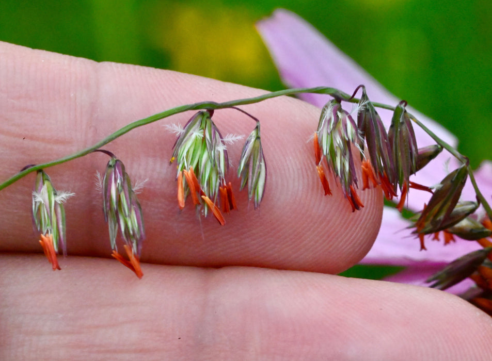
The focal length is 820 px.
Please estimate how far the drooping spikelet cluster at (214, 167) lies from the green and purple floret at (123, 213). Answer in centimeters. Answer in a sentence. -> The 3D distance between the drooping spikelet cluster at (214, 167) and the green and purple floret at (123, 213) comes to 0.9 centimeters.
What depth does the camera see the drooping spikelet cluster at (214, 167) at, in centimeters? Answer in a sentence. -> Seen from the camera, the drooping spikelet cluster at (214, 167) lies at a depth of 6.9 centimeters.
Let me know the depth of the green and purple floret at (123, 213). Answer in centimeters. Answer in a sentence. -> As far as I can tell, the green and purple floret at (123, 213) is 6.8 centimeters from the camera.
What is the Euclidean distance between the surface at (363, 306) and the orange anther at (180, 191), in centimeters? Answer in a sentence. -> In the real scene, the surface at (363, 306) and the orange anther at (180, 191) are separated by 1.8 centimeters, point to point.
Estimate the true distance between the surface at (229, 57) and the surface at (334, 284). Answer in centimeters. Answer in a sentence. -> Between the surface at (229, 57) and the surface at (334, 284), the distance is 3.6 centimeters.
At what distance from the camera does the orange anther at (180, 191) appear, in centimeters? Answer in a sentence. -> The picture puts the orange anther at (180, 191) at a depth of 6.8 centimeters.
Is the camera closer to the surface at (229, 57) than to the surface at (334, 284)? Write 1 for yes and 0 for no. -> 0
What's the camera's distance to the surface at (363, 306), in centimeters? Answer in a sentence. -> In this image, the depth of the surface at (363, 306) is roughly 7.0 centimeters.
